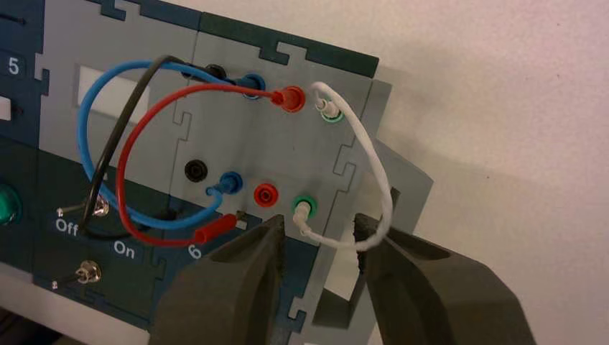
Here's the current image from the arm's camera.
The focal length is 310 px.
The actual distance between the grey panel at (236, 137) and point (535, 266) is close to 257 millimetres.
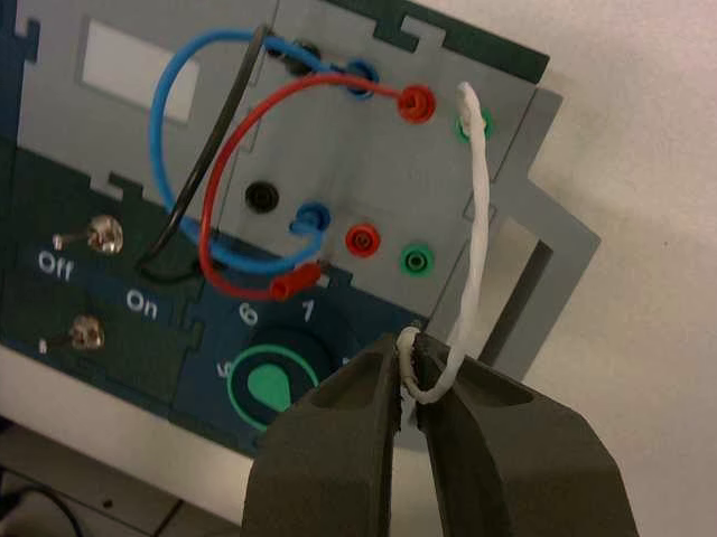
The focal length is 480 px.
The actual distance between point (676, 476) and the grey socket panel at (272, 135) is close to 321 millimetres.
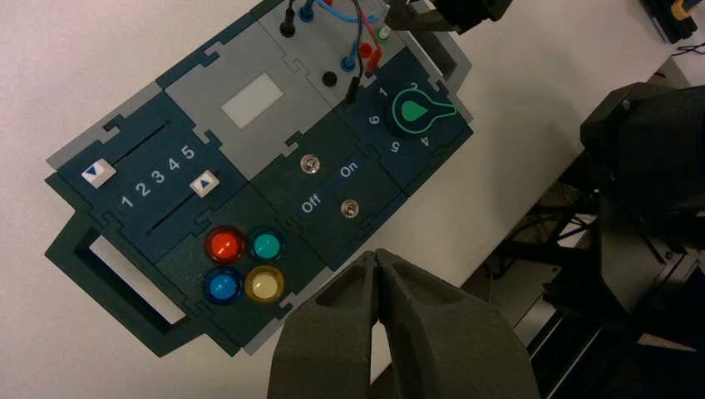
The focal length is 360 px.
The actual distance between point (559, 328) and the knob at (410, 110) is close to 373 millimetres.
